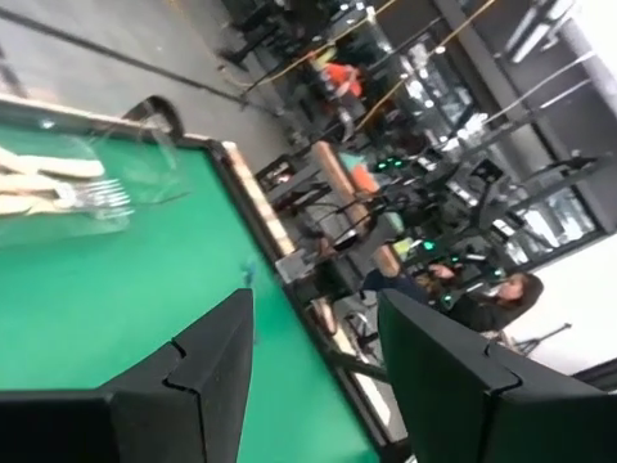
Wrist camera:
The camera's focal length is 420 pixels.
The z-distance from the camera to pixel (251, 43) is 450.8 centimetres.
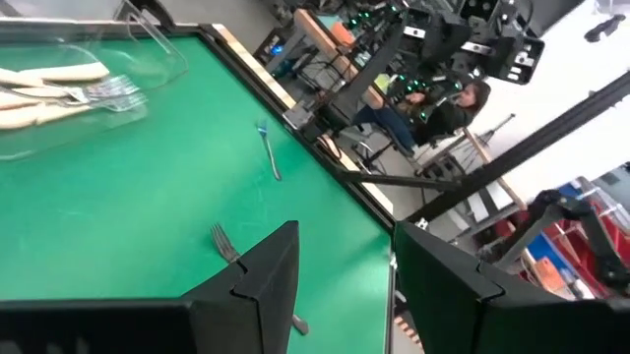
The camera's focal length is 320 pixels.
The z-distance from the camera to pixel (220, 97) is 66.8 centimetres.
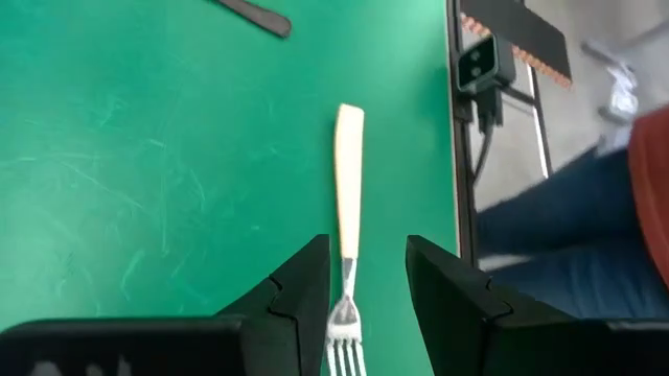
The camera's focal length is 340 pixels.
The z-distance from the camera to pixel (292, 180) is 22.1 centimetres.
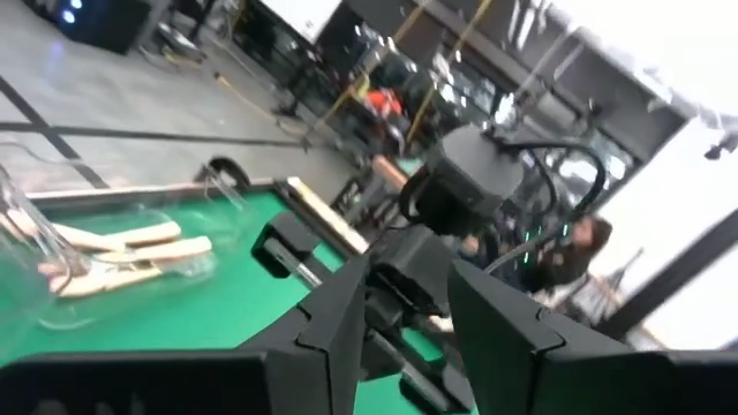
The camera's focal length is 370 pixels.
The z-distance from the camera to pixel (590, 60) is 398.7 centimetres.
